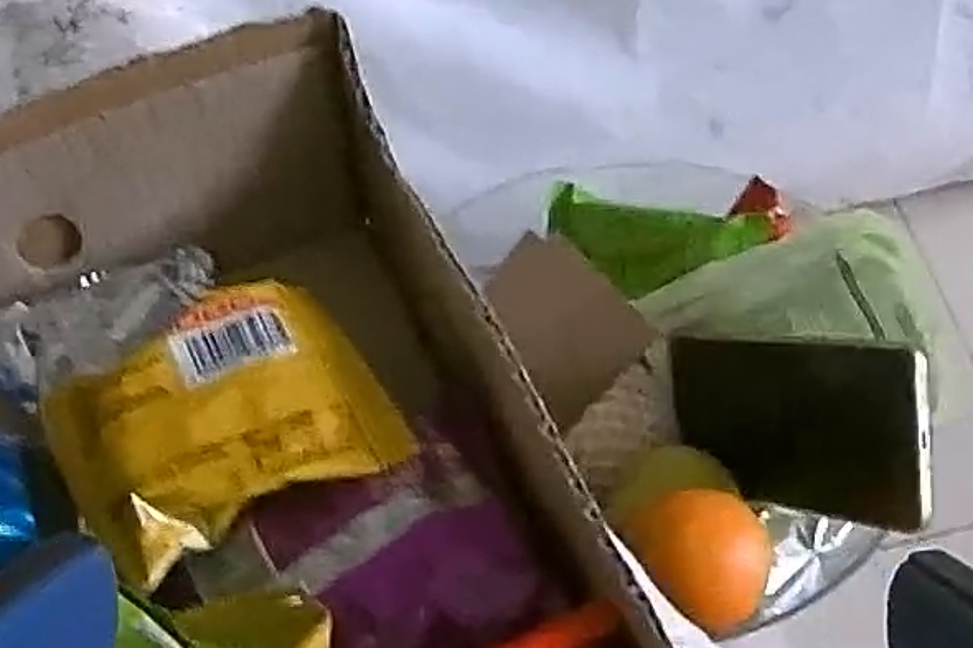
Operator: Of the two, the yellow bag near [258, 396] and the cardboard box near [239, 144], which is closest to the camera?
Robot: The yellow bag
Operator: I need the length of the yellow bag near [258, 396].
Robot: 7.8 centimeters
